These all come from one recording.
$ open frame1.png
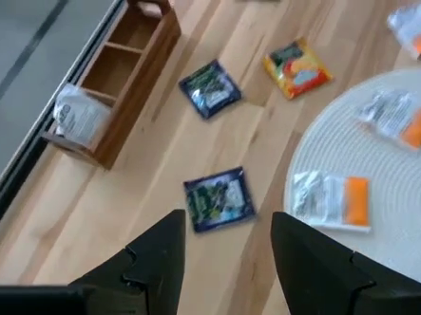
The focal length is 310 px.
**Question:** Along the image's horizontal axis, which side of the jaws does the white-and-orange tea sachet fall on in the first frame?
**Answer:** right

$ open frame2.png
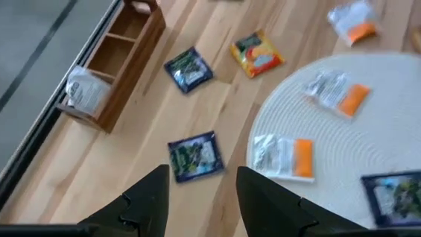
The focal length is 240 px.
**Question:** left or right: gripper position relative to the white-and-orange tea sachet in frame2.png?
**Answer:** left

